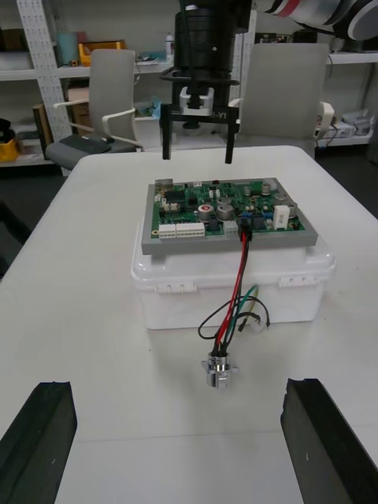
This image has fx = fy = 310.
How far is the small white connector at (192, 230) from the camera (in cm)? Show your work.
True size ≈ 3.2 cm
Edge pixels: (176, 230), (204, 230)
Size in the image = 204 - 176 = 28 px
Depth = focal length * true size / size in the image = 310 * 3.2 / 28 = 35.4 cm
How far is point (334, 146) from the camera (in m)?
2.905
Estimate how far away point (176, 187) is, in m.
0.465
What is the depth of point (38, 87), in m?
2.559
